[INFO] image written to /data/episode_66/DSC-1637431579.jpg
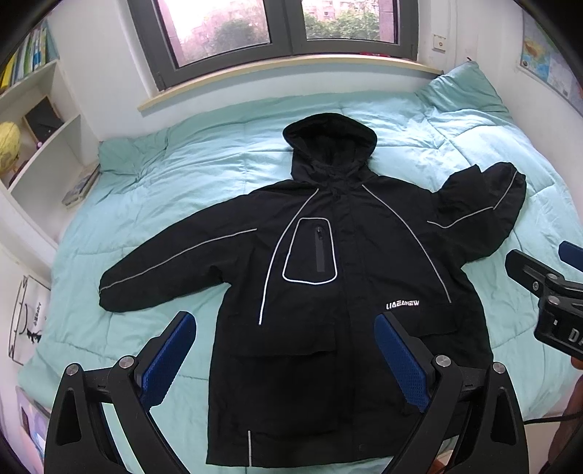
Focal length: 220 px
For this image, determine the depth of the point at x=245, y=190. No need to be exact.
About 0.54 metres
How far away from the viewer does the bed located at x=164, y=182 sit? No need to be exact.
About 0.62 metres
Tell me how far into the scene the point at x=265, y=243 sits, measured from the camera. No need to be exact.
About 0.43 metres
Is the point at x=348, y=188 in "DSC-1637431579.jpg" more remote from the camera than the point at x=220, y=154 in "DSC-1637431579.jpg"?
Nope
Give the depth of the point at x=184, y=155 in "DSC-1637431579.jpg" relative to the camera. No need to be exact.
About 0.68 metres
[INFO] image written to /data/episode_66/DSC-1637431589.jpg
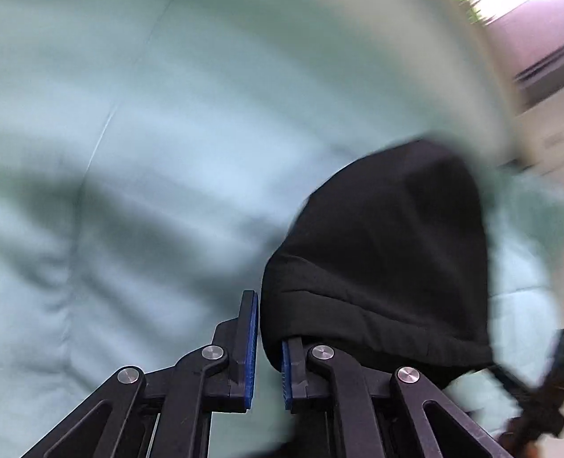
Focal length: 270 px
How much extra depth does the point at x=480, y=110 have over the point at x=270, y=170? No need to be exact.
About 0.24 metres
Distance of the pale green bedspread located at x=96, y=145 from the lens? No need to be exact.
About 0.10 metres
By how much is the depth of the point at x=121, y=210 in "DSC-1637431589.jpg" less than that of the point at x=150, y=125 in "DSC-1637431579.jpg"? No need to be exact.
0.66 metres
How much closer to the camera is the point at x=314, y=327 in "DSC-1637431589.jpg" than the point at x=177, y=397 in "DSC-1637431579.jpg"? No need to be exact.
0.18 metres
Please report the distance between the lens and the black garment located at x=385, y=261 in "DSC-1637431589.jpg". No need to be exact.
About 0.15 metres
